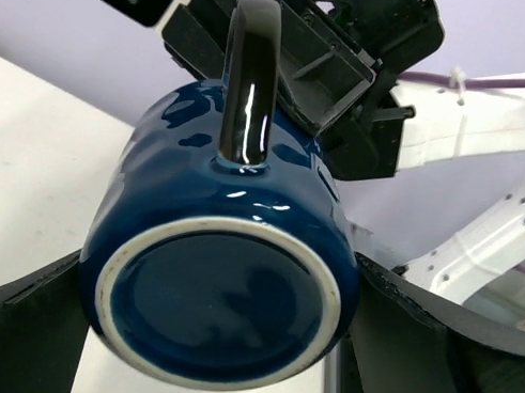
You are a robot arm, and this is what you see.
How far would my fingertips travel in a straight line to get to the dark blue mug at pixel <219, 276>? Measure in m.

0.037m away.

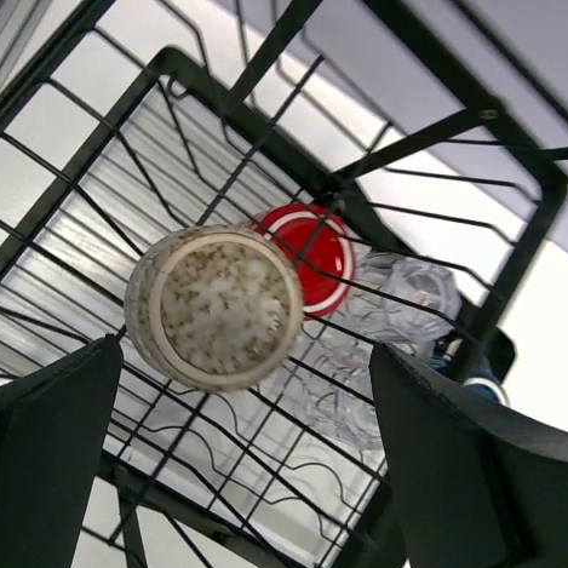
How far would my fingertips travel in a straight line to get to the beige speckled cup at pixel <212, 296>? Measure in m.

0.038m away.

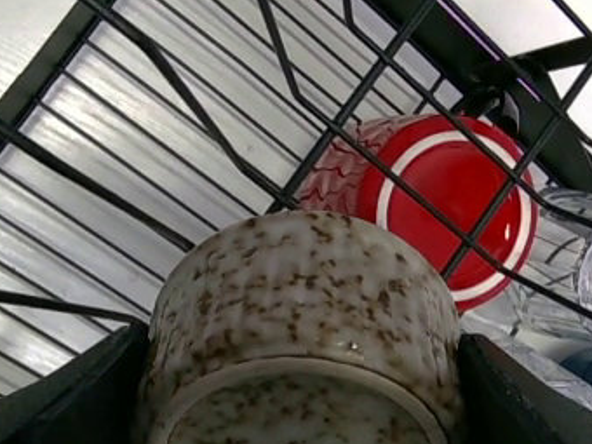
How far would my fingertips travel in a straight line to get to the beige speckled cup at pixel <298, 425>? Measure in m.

0.029m away.

